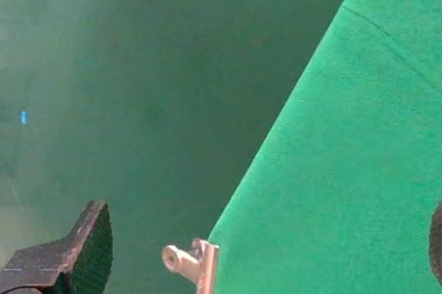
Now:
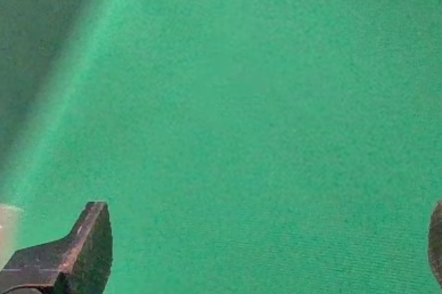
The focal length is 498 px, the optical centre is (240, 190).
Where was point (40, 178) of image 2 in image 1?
[310, 219]
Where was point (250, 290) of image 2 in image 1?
out of view
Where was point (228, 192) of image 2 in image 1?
out of view
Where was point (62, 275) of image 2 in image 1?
on the gripper
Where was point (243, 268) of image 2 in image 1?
out of view
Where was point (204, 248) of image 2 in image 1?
out of view
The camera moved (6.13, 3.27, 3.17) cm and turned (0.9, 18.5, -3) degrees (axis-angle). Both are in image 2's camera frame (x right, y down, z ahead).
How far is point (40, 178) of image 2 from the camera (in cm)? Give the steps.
Match in image 1: (310, 219)
Lens distortion: small
Corrected for the turn = (310, 219) rotated by (-0.9, -18.5, 3) degrees = (146, 227)
Shift in x = 146 − 40 = 106 px
Pixels from centre = 146 − 240 = -94 px
Depth = (focal length × move right − pixels from centre × move ahead) ÷ shift = (498 × 6.13 − (-94) × 3.17) ÷ 106 = (3052.74 − (-297.98)) ÷ 106 = 3350.72 ÷ 106 = 31.6 cm
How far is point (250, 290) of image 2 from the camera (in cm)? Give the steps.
Match in image 1: out of view, so can't triangulate
Depth ≈ 24.3 cm
